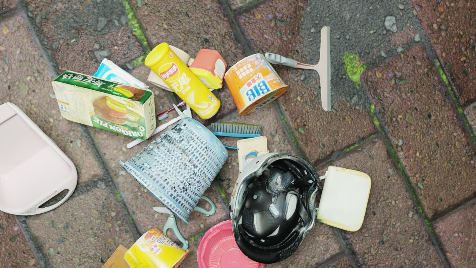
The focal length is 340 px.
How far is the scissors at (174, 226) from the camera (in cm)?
92.9
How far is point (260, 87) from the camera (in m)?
0.842
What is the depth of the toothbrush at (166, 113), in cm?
93.8
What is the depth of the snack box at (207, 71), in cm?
90.5
